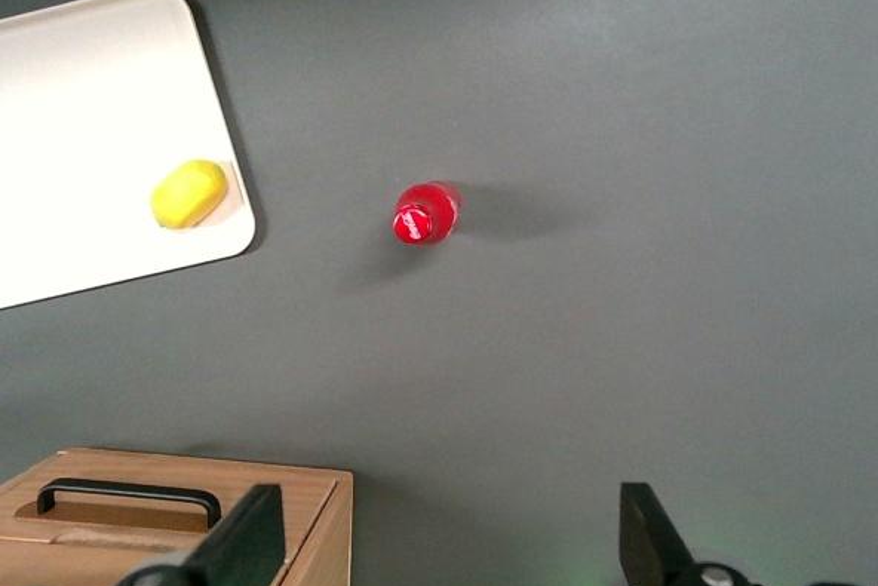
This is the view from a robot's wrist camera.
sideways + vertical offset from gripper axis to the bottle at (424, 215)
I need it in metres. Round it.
0.03 left, then 0.08 up
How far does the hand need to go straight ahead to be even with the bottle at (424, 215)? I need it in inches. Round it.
11
